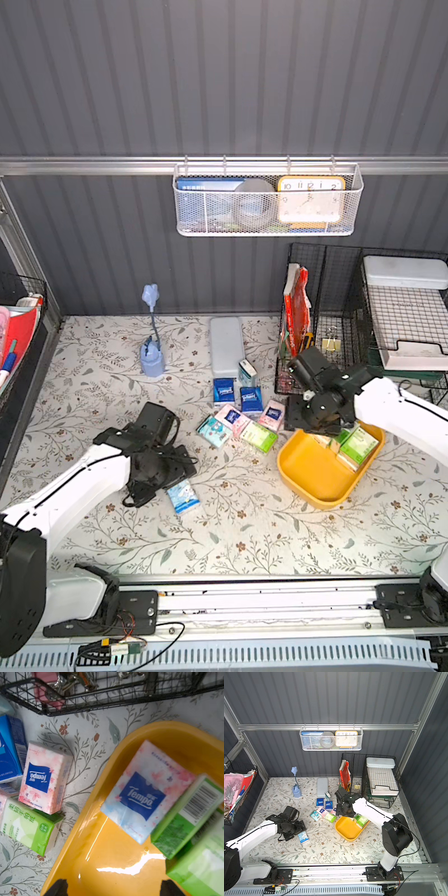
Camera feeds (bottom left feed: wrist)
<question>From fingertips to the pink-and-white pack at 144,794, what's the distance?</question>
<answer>73 mm.</answer>
